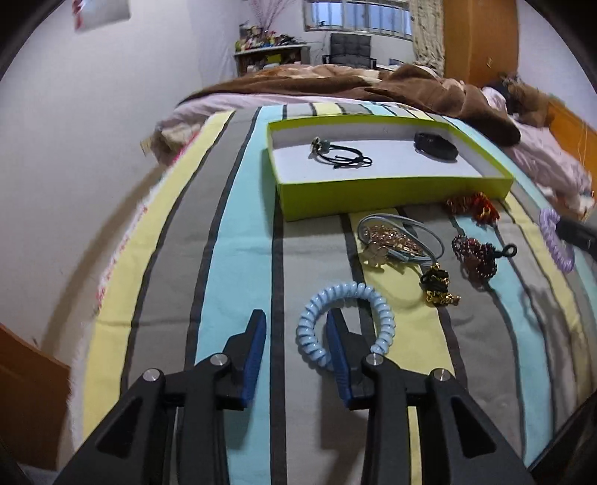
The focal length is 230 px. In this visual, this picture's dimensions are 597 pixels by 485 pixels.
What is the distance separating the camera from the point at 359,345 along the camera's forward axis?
0.09 metres

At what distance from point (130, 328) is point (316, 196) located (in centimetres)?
16.2

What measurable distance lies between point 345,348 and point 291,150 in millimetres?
231

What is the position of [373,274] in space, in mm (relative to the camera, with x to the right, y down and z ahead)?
(51, 11, 142)

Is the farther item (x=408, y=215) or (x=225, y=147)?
(x=225, y=147)

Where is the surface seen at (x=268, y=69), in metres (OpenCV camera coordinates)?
(-0.132, -0.928, 0.850)

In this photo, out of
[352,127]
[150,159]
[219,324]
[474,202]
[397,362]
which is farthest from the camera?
[150,159]

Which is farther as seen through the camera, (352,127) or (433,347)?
(352,127)

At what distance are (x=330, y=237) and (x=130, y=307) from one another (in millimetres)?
156

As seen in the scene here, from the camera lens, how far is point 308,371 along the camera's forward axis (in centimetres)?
10.7

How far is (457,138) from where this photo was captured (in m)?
0.24

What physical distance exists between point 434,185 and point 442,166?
0.329 feet

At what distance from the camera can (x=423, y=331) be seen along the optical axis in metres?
0.11

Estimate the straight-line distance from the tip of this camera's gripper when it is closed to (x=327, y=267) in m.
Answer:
0.04

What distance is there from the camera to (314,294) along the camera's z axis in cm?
13.6

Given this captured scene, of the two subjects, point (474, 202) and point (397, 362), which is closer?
point (397, 362)

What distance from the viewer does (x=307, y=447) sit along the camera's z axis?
0.266 feet

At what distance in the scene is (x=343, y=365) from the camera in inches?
3.01

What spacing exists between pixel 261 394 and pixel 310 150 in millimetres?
240

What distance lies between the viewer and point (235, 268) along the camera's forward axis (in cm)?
15.0

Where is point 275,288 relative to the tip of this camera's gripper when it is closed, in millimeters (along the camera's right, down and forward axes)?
(-11, -15, 9)

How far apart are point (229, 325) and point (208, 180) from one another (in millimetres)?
166

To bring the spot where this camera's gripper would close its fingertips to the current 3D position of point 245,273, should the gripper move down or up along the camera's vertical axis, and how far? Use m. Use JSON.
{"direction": "up", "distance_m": 0.024}

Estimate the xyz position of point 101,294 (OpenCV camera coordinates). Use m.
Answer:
(-0.156, 0.030, 0.135)

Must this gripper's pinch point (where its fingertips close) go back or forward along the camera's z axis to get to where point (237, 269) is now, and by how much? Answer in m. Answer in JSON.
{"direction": "forward", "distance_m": 0.019}

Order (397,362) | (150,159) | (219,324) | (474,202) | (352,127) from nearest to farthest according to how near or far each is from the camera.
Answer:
1. (397,362)
2. (219,324)
3. (474,202)
4. (352,127)
5. (150,159)

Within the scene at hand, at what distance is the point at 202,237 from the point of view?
17.0 centimetres
